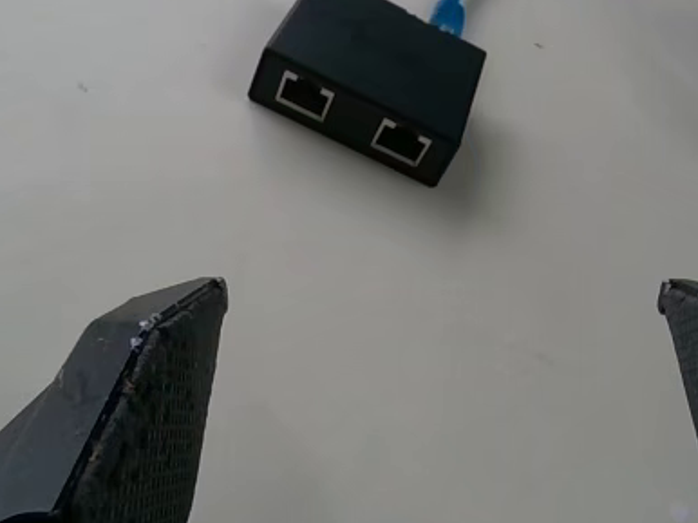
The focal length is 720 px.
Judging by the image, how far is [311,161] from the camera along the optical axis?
0.554 feet

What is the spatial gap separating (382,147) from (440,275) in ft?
0.121

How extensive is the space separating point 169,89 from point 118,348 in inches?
4.12

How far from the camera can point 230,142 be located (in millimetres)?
163

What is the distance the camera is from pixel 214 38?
0.587 feet

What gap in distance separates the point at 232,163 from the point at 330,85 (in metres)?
0.031

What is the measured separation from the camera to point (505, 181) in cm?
18.9

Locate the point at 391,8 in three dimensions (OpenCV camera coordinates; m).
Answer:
(0.012, -0.068, 0.190)

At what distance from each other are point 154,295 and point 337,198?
0.265ft

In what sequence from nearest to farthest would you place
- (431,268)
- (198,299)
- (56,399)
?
(56,399)
(198,299)
(431,268)

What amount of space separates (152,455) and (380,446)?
0.059 meters

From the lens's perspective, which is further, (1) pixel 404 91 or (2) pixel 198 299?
(1) pixel 404 91

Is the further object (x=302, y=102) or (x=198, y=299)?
(x=302, y=102)

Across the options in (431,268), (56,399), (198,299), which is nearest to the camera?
(56,399)

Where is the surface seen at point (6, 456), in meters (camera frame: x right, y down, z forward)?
(-0.030, 0.017, 0.065)

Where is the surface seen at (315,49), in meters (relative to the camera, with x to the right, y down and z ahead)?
(-0.008, -0.051, 0.172)

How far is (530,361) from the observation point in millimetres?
157

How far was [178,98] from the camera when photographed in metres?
0.164

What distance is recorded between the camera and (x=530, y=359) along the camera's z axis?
15.7 cm

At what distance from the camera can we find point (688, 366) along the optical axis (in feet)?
0.290

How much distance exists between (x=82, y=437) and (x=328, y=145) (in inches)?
4.81

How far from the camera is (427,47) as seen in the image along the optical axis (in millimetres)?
187
